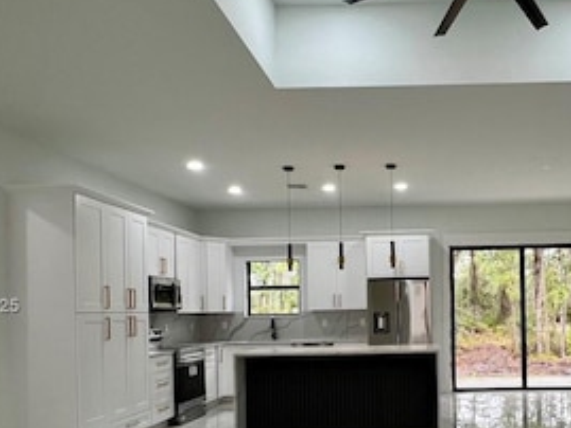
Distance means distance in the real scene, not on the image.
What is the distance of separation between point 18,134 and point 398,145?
3.31 metres

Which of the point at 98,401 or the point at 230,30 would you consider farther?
the point at 98,401

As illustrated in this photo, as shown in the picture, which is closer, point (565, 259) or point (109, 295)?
point (109, 295)

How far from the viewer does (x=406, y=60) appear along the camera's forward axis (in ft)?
13.4

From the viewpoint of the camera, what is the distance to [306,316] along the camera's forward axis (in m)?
8.79

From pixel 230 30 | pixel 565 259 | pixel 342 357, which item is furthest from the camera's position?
pixel 565 259

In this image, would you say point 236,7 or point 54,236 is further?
point 54,236

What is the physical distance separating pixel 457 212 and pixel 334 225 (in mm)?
1887

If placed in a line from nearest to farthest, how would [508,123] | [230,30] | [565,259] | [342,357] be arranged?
[230,30], [508,123], [342,357], [565,259]

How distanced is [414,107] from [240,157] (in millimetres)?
2266

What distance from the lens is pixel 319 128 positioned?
5.12 meters

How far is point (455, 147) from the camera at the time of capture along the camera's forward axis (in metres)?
5.47

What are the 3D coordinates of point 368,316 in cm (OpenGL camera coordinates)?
(120, -146, -790)

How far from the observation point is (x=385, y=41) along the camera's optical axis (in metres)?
4.14

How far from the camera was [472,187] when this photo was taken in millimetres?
7168

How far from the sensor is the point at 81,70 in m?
4.30

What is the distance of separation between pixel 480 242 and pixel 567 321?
1.84 meters

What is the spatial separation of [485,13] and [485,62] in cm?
33

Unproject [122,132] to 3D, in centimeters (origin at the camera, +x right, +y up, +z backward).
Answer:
(-131, 65, -562)

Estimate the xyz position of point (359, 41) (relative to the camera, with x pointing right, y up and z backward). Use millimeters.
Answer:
(566, 1174, -4178)

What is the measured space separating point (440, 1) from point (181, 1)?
1.79 m

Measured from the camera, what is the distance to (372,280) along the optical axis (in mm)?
7855

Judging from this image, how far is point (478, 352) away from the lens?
8.11 metres
